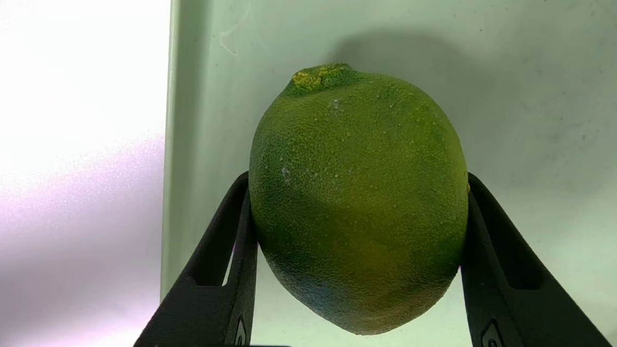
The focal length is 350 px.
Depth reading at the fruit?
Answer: 8.5 centimetres.
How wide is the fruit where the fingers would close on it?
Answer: 5.9 centimetres.
